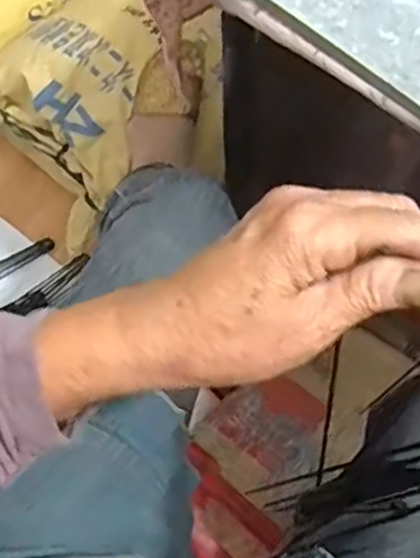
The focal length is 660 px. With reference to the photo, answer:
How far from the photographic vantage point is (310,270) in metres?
0.24

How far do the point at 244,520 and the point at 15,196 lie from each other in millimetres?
714

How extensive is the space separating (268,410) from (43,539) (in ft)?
2.18

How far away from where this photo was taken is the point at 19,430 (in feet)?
0.89

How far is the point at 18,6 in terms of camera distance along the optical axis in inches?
44.77

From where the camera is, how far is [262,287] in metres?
0.24

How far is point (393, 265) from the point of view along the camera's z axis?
0.25 meters

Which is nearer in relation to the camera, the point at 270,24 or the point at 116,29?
the point at 270,24

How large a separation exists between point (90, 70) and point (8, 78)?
0.497 ft

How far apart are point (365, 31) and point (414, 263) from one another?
16.5cm

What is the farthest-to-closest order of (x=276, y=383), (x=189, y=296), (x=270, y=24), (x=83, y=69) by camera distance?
(x=276, y=383) → (x=83, y=69) → (x=270, y=24) → (x=189, y=296)

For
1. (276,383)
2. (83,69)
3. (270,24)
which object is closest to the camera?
(270,24)

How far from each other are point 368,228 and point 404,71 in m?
0.15

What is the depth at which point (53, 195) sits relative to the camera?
1.20 m

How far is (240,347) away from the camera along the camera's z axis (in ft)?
0.80

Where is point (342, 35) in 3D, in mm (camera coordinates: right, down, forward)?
(71, -129, 355)

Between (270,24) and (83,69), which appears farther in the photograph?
(83,69)

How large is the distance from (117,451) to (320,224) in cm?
26.8

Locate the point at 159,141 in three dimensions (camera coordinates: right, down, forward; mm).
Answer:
(-73, -200, 984)

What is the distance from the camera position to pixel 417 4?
1.179 ft

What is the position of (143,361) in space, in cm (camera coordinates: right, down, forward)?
(-2.5, 3.1, 24.9)

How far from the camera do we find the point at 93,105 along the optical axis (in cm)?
96.0
